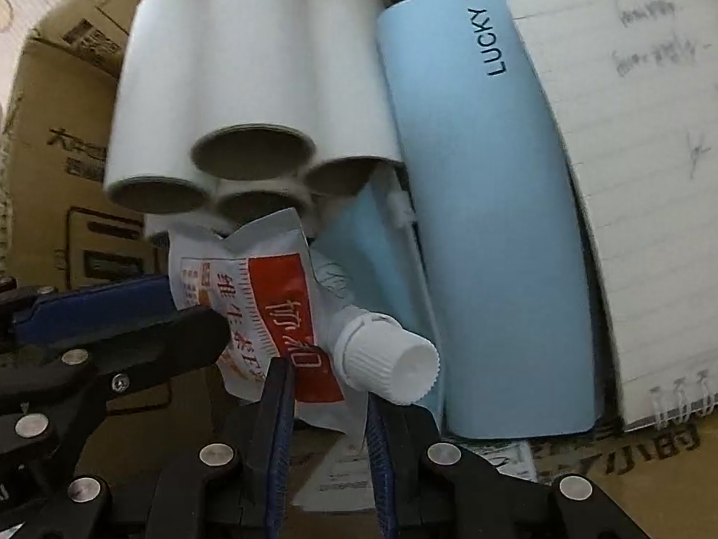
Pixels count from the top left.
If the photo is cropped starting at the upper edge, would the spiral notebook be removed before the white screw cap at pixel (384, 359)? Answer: yes
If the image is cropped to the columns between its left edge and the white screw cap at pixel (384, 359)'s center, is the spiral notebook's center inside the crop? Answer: no
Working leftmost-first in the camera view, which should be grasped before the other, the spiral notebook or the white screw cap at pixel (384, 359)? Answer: the white screw cap
